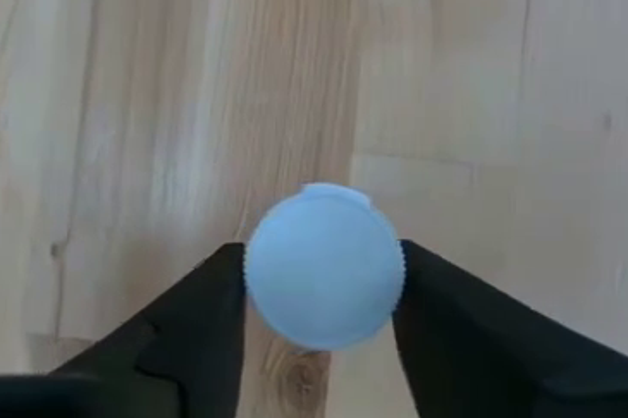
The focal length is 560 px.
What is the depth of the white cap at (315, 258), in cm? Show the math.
Actual span ≈ 2.7 cm
Edges: (268, 211), (382, 325)
Span in pixels = √((382 - 268)² + (325 - 211)²) = 161 px
Distance from the camera = focal length · actual span / span in pixels = 560 · 2.7 / 161 = 9.4 cm
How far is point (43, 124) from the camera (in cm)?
16.2
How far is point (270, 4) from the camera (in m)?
0.160
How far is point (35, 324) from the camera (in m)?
0.159
